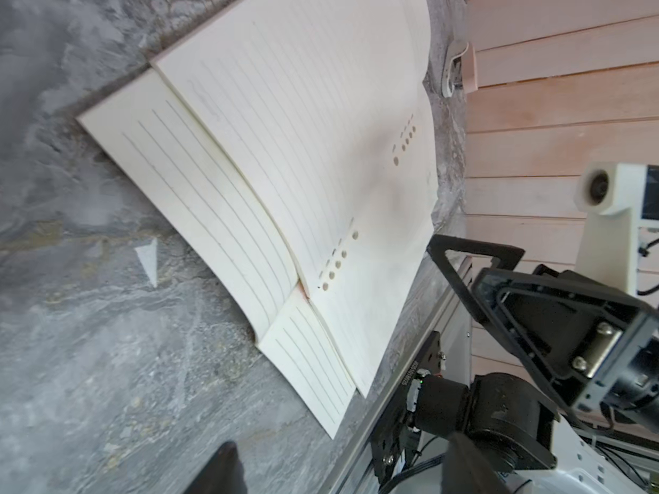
The notebook — left of the gripper or not? True or false?
=> true
Does the page at (141, 124) lie on the left-hand or right-hand side of the gripper?
=> left
Find the depth of the notebook.
=> around 8 in
Is the page at (141, 124) still farther away than 2.1 in along the line the tool tip is pointing? True or false?
=> true
In the wrist cam view, is the notebook up or down from where the gripper points, and by how much?
=> up: 2 in
